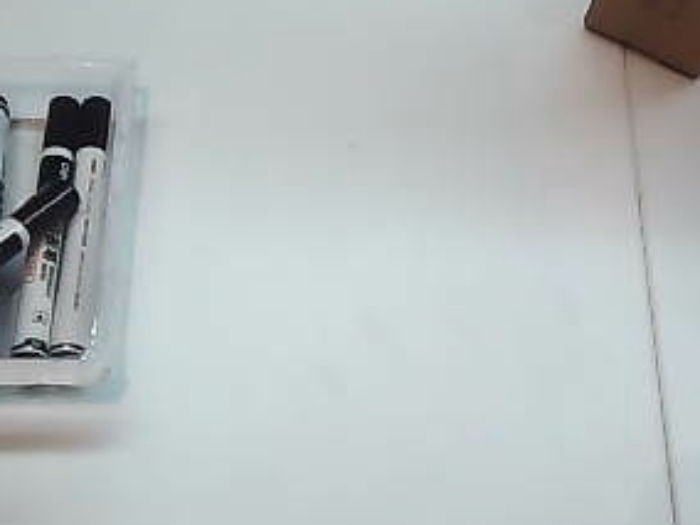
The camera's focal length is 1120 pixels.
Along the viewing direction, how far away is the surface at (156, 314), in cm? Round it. 49 cm
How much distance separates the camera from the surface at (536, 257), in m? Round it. 0.52 m
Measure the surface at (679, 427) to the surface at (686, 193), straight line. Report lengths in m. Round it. 0.13 m
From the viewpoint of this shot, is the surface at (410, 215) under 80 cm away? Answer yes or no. Yes
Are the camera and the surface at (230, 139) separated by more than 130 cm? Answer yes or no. No
